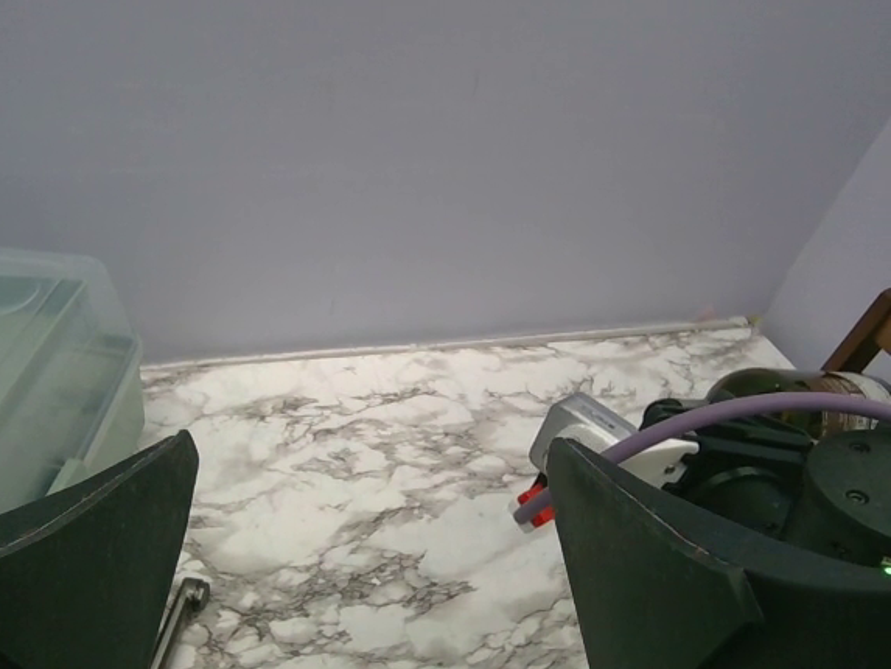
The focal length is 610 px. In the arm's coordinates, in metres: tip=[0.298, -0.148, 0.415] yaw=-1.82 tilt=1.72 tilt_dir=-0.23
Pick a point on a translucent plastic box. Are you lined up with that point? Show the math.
Translucent plastic box: pixel (17, 350)
Where the gripper would land if lowered vertically: below the image
Offset right in the image ≈ -0.245 m
Offset up in the image ≈ 0.239 m
Image right, in the arm's axes = (cos(yaw), sin(yaw)) = (cos(-1.82), sin(-1.82)) = (-0.247, -0.969)
Image up, in the arm's axes = (-sin(yaw), cos(yaw)) = (0.969, -0.247)
Move = offset right * image right + offset up * image up = -0.245 * (-0.247, -0.969) + 0.239 * (0.969, -0.247) = (0.292, 0.178) m
Goal = tip + move = (0.298, -0.148) + (0.292, 0.178) = (0.590, 0.030) m
Distance to move = sqrt(0.292^2 + 0.178^2) = 0.342 m
Lined up (within 0.02 m)? 0.342 >= 0.02, so no
